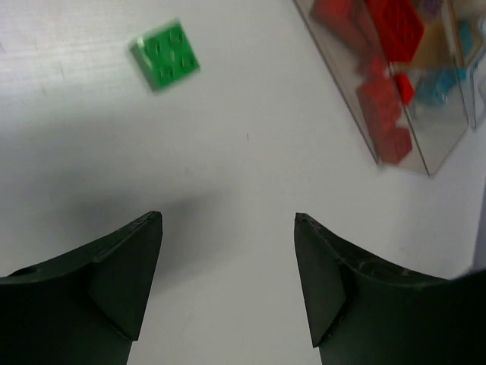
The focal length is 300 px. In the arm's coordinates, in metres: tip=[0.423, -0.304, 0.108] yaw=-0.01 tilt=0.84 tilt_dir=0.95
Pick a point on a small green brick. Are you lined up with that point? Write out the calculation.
Small green brick: at (165, 58)
Spot straight below the gripper: (166, 184)
Offset right in the image ≈ -0.004 m
Offset up in the image ≈ 0.084 m
Image right, in the arm's axes = (cos(yaw), sin(yaw)) = (cos(-0.01), sin(-0.01)) = (1.000, -0.010)
Image up, in the arm's axes = (-sin(yaw), cos(yaw)) = (0.010, 1.000)
Move = offset right × image right + offset up × image up = -0.004 × (1.000, -0.010) + 0.084 × (0.010, 1.000) = (-0.003, 0.084) m
New position = tip + move = (0.423, -0.304) + (-0.003, 0.084) = (0.420, -0.220) m
Distance to move = √((-0.003)² + 0.084²) = 0.084 m
Lined up (within 0.02 m)? 0.084 ≥ 0.02, so no
